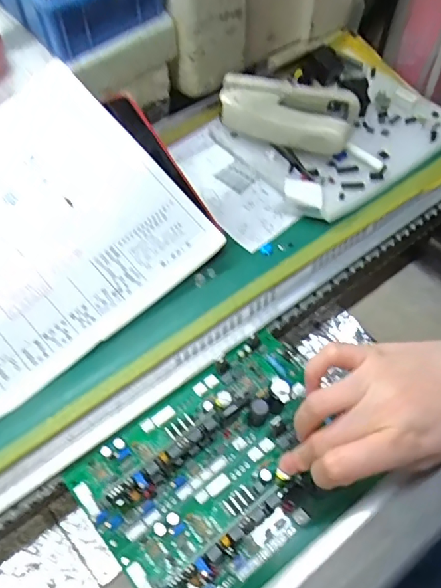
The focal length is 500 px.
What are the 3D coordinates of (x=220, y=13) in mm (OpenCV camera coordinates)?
(1, -278, 520)

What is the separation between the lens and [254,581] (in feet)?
0.936

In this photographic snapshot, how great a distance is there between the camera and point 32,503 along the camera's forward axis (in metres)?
0.317

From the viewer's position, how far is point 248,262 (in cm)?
40.4

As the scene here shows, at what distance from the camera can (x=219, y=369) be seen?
357 millimetres

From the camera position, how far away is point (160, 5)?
0.505 metres

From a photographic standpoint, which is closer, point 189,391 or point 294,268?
point 189,391

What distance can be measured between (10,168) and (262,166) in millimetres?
209

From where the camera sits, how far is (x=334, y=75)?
0.502 metres

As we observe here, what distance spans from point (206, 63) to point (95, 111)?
187 millimetres

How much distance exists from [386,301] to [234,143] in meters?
0.225

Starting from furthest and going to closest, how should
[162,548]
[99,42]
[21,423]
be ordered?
[99,42], [21,423], [162,548]

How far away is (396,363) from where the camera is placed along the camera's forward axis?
0.274 meters

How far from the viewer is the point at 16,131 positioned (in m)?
0.416

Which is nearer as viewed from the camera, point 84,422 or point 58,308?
point 84,422

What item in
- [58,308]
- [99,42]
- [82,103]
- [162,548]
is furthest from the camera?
[99,42]

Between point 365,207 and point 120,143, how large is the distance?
208 mm

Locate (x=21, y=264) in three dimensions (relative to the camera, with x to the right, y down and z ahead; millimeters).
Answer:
(-150, -21, 381)

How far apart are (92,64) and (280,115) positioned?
191 mm

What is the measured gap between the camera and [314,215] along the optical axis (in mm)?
415

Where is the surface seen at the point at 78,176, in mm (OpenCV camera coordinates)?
(-113, -92, 406)

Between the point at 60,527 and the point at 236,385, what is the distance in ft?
0.621

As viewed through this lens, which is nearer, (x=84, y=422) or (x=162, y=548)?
(x=162, y=548)
